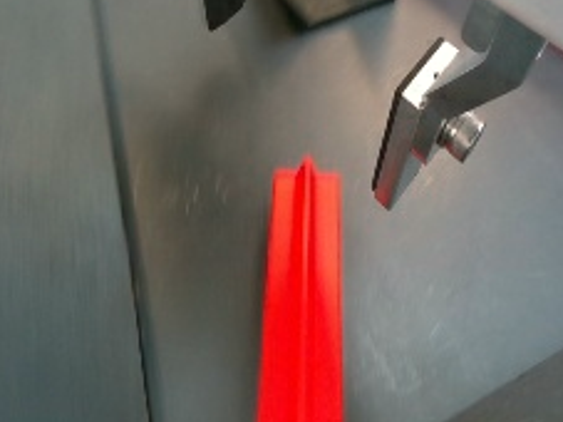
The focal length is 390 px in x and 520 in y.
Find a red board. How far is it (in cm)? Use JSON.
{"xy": [298, 415], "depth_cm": 14.6}
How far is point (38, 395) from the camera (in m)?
0.141
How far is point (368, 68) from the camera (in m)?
0.273
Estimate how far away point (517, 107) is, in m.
0.256
